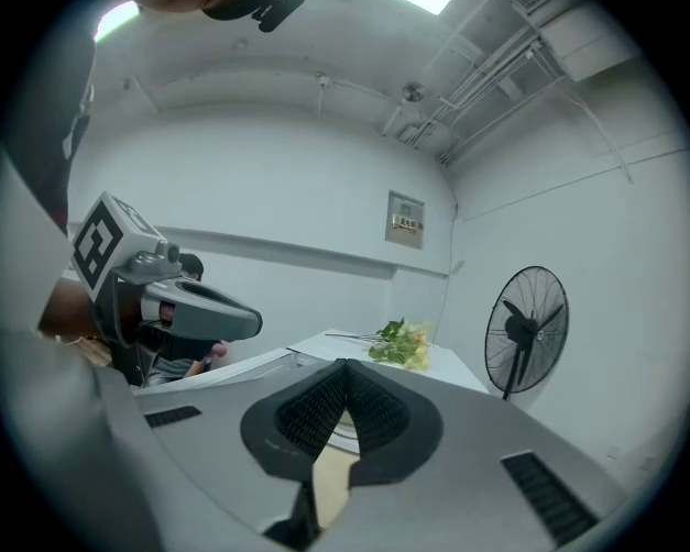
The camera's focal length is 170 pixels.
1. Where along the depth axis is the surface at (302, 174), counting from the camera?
52.0 inches
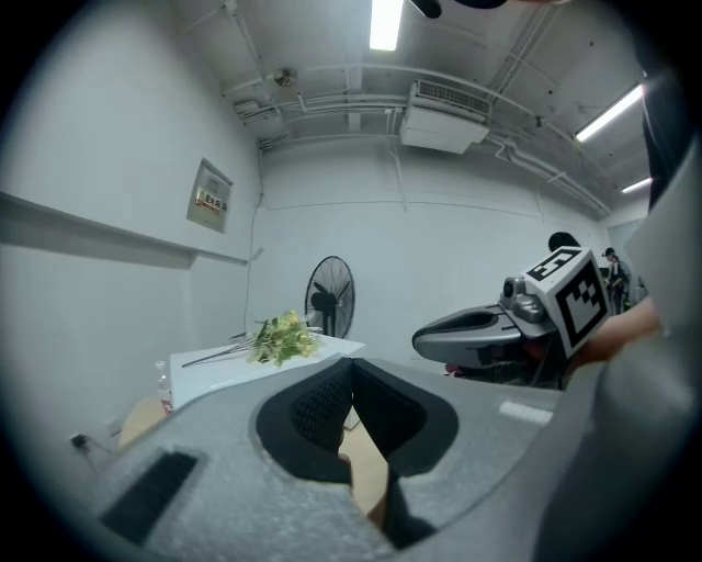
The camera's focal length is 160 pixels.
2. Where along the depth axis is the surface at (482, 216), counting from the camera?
69.2 inches
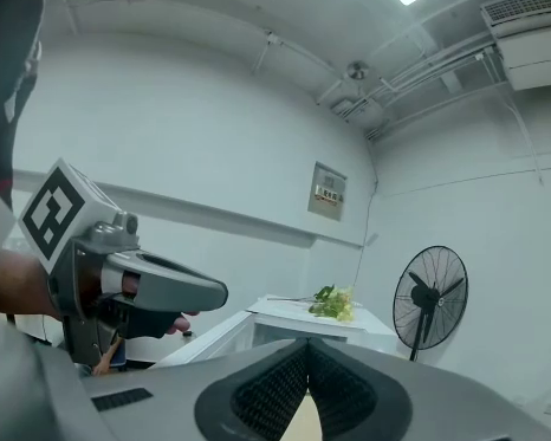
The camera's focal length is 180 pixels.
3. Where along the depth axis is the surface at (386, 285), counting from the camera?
61.7 inches
